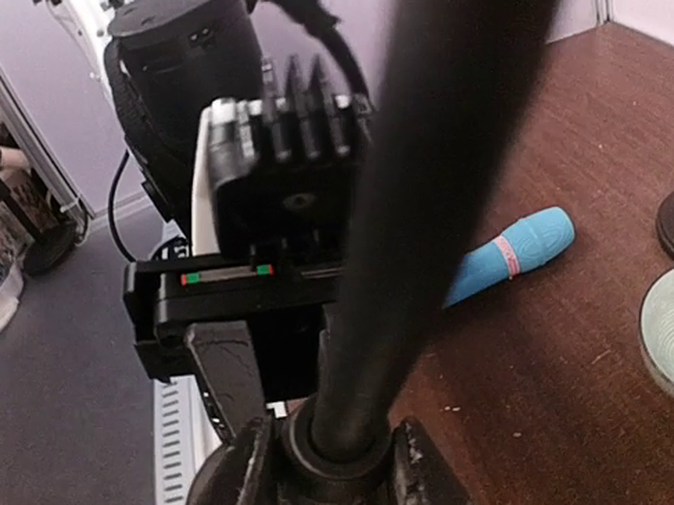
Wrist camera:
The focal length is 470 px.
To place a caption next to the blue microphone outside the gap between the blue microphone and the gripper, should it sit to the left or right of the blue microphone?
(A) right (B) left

A

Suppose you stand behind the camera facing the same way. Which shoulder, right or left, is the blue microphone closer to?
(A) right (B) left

A

